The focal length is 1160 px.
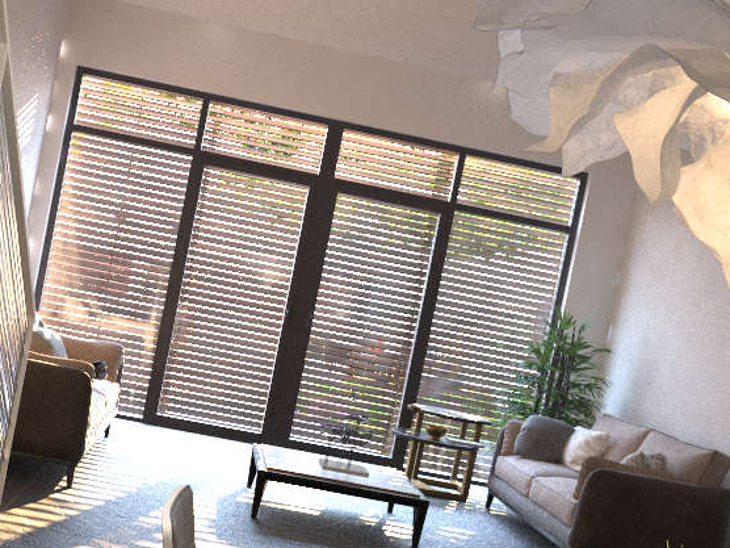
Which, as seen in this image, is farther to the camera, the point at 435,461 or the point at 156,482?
the point at 435,461

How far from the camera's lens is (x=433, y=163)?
10.4m

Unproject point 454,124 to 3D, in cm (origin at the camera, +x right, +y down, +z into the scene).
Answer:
(77, -129, 1024)

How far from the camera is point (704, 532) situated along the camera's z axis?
6978 millimetres

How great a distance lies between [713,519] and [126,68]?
5.97m

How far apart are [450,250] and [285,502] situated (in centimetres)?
359

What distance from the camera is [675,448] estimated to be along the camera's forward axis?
7497 millimetres

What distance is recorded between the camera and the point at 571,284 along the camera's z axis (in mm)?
10364

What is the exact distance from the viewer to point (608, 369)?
33.5ft

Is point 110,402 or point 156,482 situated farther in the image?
point 110,402

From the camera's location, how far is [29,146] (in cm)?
921

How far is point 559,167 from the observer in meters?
10.5

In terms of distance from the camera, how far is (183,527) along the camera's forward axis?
2.18 meters

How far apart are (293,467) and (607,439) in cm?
256

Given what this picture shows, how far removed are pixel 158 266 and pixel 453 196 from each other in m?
2.66

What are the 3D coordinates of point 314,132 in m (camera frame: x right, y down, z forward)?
(-0.45, -1.24, 10.27)

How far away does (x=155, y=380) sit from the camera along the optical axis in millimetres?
10004

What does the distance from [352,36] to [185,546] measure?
24.4ft

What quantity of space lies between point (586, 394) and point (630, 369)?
2.57 ft

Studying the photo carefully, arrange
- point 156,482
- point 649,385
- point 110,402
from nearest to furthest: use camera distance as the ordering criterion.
point 156,482, point 110,402, point 649,385

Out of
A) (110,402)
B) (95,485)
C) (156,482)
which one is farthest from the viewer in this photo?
(110,402)

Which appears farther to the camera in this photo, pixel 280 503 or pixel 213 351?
pixel 213 351

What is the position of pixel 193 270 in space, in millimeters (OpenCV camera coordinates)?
(-1499, -33, 10124)
